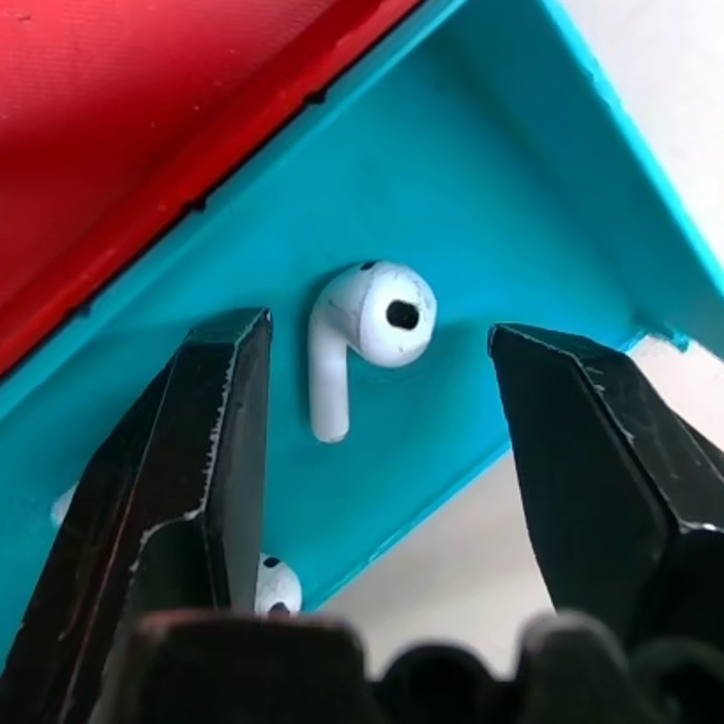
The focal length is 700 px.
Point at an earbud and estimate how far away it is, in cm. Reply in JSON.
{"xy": [364, 332], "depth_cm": 9.5}
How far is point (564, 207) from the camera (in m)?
0.105
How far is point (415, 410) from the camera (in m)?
0.113
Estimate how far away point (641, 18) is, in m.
0.103
